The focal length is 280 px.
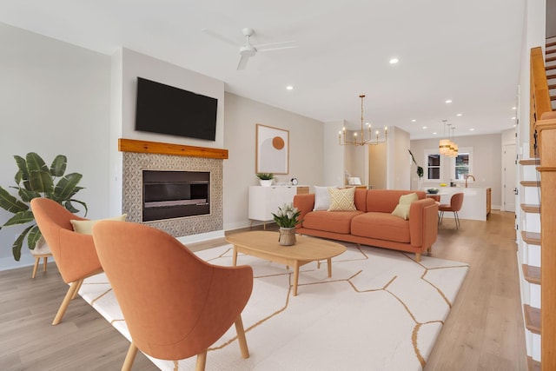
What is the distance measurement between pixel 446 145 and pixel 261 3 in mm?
6232

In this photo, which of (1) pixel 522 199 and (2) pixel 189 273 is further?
(1) pixel 522 199

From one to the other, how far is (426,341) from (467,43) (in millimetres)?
3622

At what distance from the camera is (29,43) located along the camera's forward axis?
3328 mm

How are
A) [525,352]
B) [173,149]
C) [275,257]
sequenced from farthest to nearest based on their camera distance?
[173,149] > [275,257] > [525,352]

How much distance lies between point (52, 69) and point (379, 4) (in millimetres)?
3950

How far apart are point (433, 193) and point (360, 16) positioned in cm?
506

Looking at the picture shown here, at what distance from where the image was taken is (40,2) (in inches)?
110

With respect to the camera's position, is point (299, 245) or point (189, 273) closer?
point (189, 273)

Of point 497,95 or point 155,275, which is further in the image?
point 497,95

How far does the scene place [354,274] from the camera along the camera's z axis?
2936 millimetres

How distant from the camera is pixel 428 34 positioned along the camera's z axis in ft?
10.8

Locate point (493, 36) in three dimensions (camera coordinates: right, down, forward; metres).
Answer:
(2.60, -1.80, 3.32)

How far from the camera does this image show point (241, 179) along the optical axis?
5766 mm

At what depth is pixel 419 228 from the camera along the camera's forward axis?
3.33m

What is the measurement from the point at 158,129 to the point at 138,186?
0.88m

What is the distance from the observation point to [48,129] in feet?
11.3

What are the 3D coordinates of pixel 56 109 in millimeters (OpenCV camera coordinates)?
(-2819, -964, 3516)

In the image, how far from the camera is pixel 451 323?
1.99 m

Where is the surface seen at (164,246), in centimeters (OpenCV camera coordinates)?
(-43, 23, 104)

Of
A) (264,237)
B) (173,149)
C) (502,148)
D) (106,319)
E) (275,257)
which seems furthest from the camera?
(502,148)

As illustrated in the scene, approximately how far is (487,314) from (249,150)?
477cm

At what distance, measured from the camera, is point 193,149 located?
4461 mm
